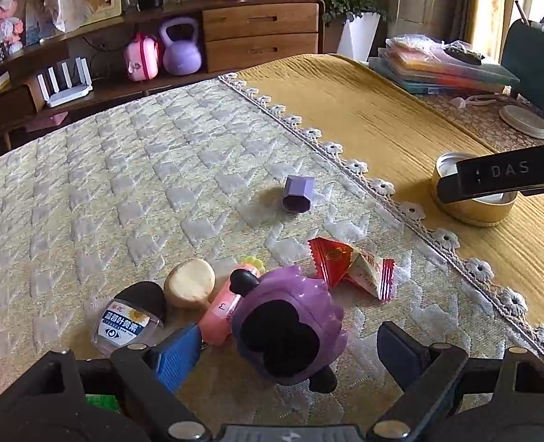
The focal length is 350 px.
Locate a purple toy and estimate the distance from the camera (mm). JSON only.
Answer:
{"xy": [289, 330], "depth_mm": 133}

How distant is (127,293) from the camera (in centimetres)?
19.3

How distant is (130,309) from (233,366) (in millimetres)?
67

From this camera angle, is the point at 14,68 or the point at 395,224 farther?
the point at 14,68

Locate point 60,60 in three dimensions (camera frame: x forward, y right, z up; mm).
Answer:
(1343, -1026, 791)

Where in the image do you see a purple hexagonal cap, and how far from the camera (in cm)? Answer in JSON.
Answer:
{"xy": [297, 194], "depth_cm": 25.1}

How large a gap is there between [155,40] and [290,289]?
158.7 cm

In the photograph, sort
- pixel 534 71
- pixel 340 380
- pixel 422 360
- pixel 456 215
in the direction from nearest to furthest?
pixel 422 360
pixel 340 380
pixel 456 215
pixel 534 71

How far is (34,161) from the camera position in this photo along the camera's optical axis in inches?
13.90

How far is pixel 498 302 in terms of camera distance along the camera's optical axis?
18.9 cm

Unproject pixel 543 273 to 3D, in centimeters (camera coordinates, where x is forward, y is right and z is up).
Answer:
(20.5, 20.5, -3.6)

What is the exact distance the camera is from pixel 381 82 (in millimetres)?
446

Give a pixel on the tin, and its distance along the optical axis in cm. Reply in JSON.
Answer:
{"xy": [476, 208], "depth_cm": 23.4}

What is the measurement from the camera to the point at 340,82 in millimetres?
462

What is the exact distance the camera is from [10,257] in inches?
9.46

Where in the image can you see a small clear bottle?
(125,323)

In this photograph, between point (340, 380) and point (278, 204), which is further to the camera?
point (278, 204)

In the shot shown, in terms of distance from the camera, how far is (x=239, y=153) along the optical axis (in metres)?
0.327

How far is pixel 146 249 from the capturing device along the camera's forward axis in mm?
239

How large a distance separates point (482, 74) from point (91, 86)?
166.9 cm

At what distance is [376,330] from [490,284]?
0.092 metres
